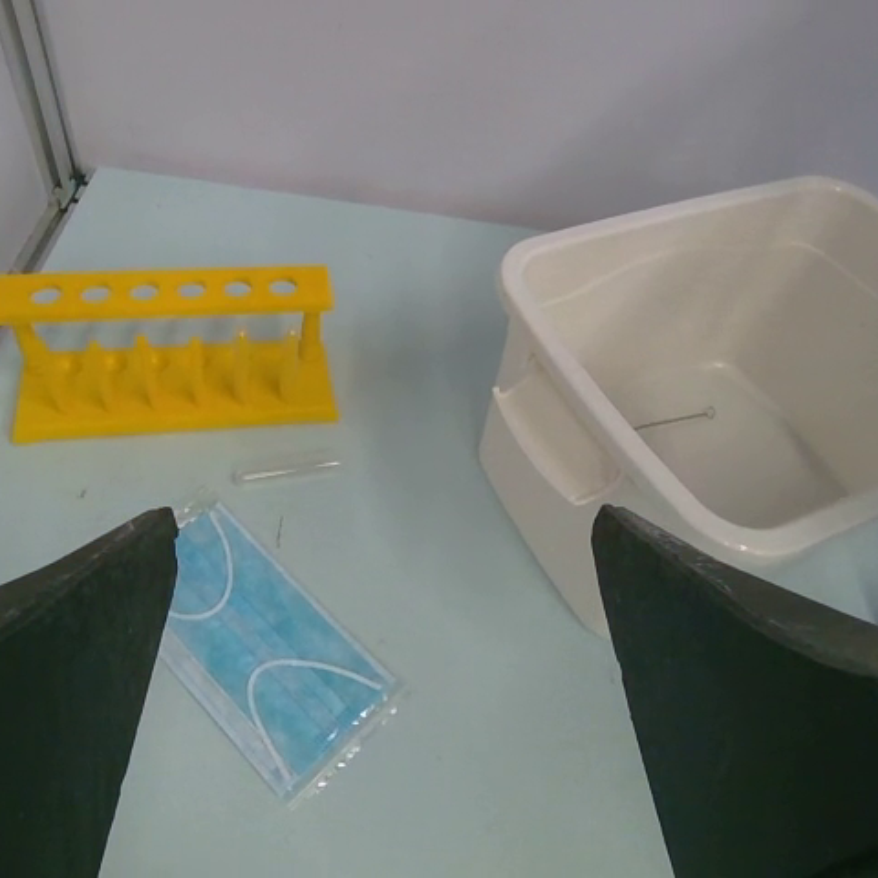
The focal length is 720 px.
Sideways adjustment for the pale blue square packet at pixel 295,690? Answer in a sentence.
The TCP must translate sideways to align with the pale blue square packet at pixel 295,690, by 5.7 cm left.
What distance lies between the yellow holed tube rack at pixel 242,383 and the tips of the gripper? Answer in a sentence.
The gap from the gripper tips to the yellow holed tube rack at pixel 242,383 is around 40.4 cm.
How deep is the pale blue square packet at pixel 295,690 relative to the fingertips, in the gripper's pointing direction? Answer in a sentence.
The fingertips would draw level with the pale blue square packet at pixel 295,690 after a forward move of 7.9 cm.
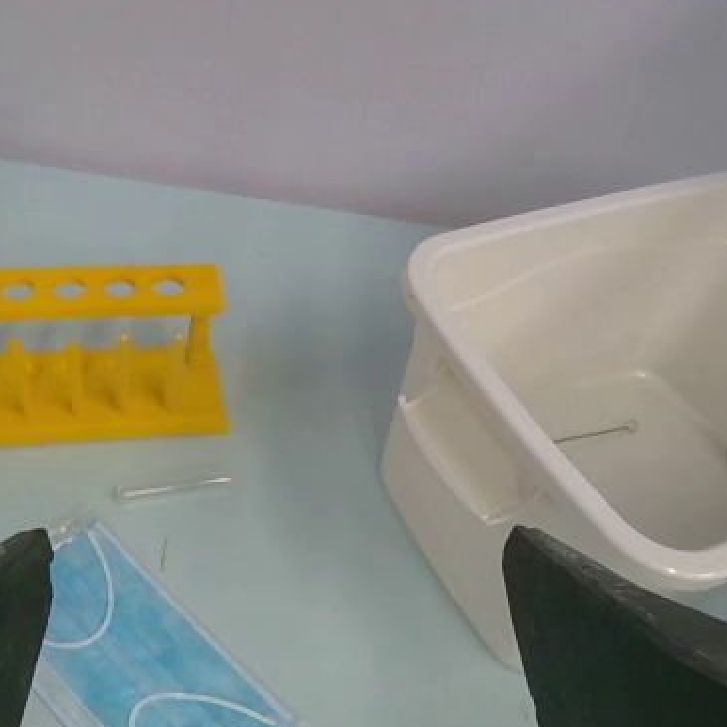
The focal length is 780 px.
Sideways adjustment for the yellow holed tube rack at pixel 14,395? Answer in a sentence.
The TCP must translate sideways to align with the yellow holed tube rack at pixel 14,395, by 18.4 cm left.
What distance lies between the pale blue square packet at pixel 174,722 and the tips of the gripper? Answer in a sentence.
The gap from the gripper tips to the pale blue square packet at pixel 174,722 is around 31.6 cm.
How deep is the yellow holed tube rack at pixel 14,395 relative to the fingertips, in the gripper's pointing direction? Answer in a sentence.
The fingertips would draw level with the yellow holed tube rack at pixel 14,395 after a forward move of 29.6 cm.
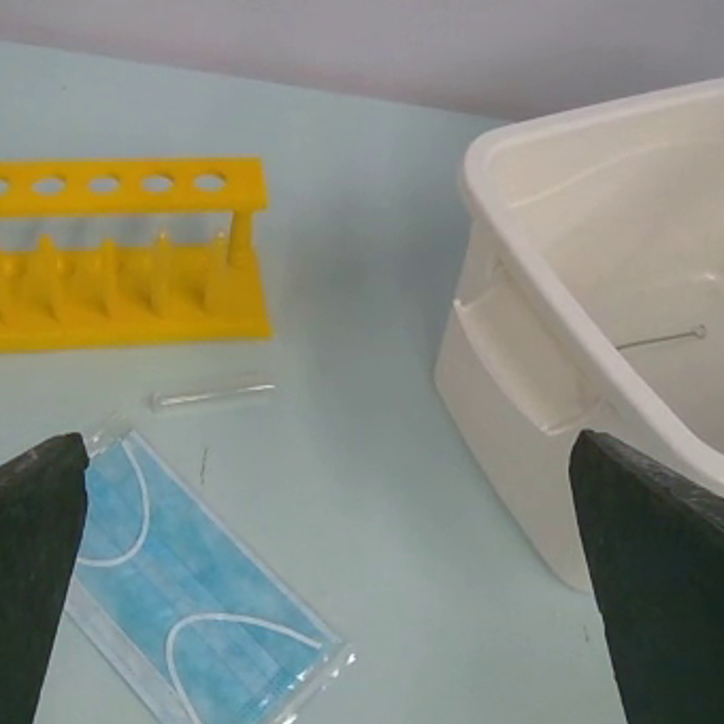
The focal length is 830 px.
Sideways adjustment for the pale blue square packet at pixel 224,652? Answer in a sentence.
The TCP must translate sideways to align with the pale blue square packet at pixel 224,652, by 5.7 cm left.
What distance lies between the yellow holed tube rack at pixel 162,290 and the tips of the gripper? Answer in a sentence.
The gap from the gripper tips to the yellow holed tube rack at pixel 162,290 is around 40.8 cm.
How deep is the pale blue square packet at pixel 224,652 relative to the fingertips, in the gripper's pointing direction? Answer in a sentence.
The fingertips would draw level with the pale blue square packet at pixel 224,652 after a forward move of 7.6 cm.
